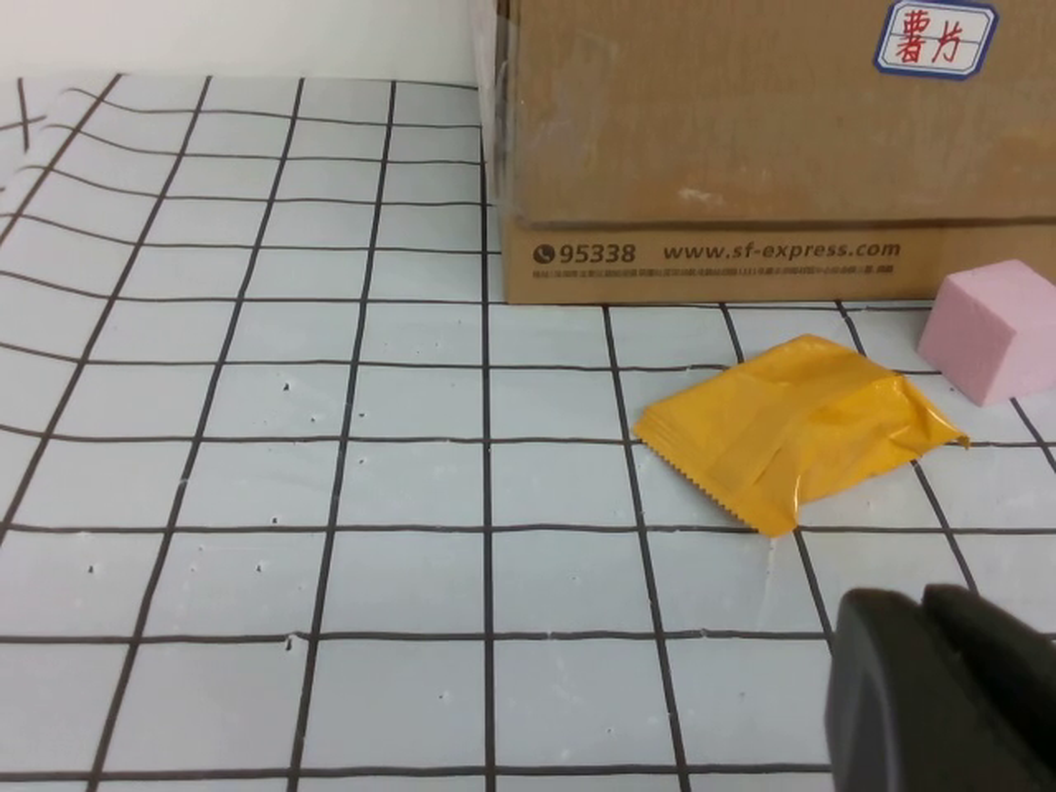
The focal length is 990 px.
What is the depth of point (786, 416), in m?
0.329
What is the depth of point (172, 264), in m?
0.407
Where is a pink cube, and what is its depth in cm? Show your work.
Pixel: (994, 329)
Edge pixels: (986, 266), (986, 405)
Apparent size = 405 − 266 = 139 px
Physical size ≈ 5.1 cm
Depth = focal length × physical size / apparent size = 990 × 5.1 / 139 = 36.3 cm
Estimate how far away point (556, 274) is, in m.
0.385
